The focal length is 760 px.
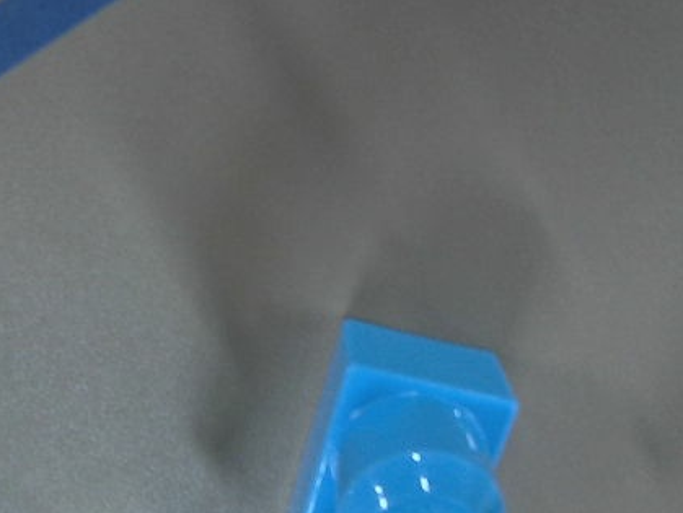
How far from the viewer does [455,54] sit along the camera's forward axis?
13.3 cm

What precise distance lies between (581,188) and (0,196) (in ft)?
0.356

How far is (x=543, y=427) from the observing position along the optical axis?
0.160m

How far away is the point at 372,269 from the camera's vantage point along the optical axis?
147mm

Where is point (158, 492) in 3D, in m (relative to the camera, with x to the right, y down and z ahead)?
(-0.040, 0.052, 0.166)

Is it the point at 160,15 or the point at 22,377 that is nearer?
the point at 160,15

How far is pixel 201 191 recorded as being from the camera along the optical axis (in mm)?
141

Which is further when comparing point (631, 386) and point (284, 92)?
point (631, 386)

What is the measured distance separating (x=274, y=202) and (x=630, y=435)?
89 millimetres

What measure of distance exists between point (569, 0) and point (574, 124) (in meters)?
0.022

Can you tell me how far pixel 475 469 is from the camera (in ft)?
0.412

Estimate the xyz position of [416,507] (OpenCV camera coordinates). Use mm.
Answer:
(12, 40, 124)

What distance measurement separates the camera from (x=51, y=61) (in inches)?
5.20

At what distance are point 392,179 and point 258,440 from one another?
0.063 m

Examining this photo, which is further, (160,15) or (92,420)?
(92,420)

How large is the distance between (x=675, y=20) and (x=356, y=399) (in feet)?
0.285

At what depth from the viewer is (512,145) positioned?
139mm

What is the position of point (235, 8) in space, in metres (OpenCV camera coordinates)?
(-0.018, -0.043, 0.129)

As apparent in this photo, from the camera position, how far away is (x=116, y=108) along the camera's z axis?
0.135 meters

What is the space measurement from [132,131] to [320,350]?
5.6cm

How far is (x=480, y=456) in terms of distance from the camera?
130mm
